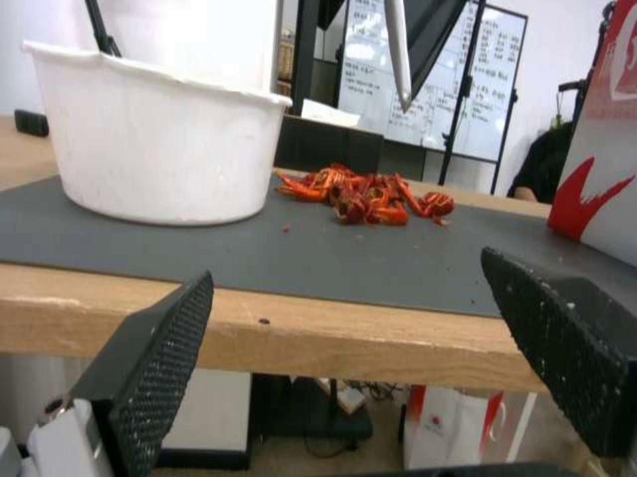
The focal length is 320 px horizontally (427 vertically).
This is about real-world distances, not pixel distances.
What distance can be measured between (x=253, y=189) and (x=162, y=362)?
0.761 feet

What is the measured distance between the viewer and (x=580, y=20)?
2.616m

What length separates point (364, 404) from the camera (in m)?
1.216

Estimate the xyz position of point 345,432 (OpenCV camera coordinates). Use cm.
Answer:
(9.4, 49.6, 111.6)

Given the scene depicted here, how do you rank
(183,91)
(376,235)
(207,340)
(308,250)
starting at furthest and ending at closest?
(376,235) → (308,250) → (183,91) → (207,340)

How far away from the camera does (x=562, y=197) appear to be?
0.525 metres

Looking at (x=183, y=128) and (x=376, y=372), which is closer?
(x=376, y=372)

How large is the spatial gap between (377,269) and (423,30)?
98.3 centimetres

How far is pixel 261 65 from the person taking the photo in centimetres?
71.0

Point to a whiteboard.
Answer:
(424,99)

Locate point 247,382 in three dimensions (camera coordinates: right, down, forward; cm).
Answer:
(-20.6, 30.8, 94.1)

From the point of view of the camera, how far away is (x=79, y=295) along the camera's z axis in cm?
16.4

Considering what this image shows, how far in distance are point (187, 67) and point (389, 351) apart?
2.350 ft

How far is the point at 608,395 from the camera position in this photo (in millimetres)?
69

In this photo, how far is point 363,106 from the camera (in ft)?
8.103

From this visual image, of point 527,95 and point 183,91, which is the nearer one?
point 183,91

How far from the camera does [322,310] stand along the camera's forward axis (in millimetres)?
194

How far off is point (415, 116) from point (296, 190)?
243.9cm
